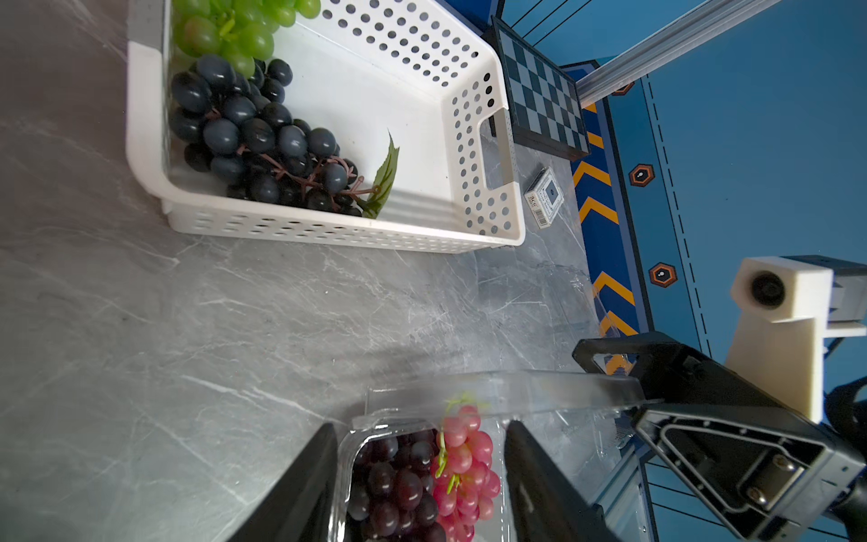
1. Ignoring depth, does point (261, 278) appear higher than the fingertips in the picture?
Yes.
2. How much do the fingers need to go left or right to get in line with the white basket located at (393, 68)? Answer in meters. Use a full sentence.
Laterally, the white basket located at (393, 68) lies away from the gripper tips by 0.033 m to the left.
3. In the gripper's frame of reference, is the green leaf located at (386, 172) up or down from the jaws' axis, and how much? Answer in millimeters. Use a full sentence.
In the end effector's frame, the vertical correction needed to align with the green leaf located at (386, 172) is 42 mm up.
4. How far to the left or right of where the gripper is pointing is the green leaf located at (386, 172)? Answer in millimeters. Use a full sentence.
The lateral shift required before the jaws line up with the green leaf located at (386, 172) is 29 mm to the left.
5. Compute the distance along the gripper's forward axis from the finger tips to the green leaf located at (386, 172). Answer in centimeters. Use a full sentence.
The fingertips would draw even with the green leaf located at (386, 172) after a forward move of 18.3 cm.
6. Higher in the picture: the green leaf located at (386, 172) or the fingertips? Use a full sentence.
In the picture, the green leaf located at (386, 172) appears higher than the fingertips.
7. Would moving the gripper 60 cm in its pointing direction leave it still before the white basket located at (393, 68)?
No
